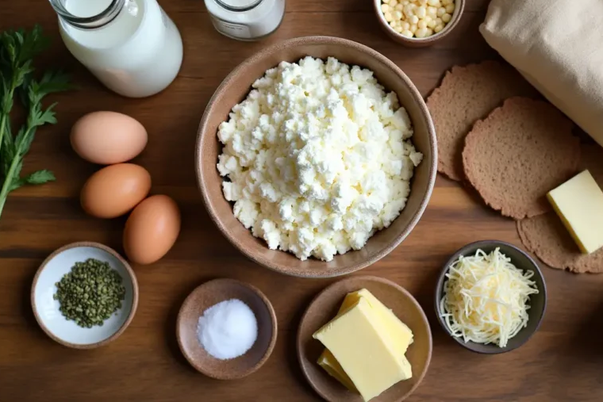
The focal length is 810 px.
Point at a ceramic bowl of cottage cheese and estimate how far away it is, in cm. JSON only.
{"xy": [316, 156], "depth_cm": 54.8}
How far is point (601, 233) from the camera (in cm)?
63.0
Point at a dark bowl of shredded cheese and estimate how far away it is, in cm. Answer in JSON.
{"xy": [490, 296], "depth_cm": 60.4}
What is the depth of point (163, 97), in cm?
65.0
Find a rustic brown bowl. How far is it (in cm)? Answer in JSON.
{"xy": [241, 90], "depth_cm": 60.5}
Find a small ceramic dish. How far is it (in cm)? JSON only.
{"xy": [533, 299], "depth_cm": 62.6}
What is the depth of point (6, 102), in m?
0.625
